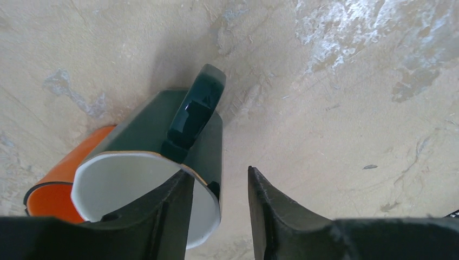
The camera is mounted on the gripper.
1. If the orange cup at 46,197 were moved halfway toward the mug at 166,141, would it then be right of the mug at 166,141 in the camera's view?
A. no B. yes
A
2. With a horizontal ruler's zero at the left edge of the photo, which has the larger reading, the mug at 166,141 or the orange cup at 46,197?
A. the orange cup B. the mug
B
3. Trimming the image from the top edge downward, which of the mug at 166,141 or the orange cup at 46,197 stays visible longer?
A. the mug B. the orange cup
B
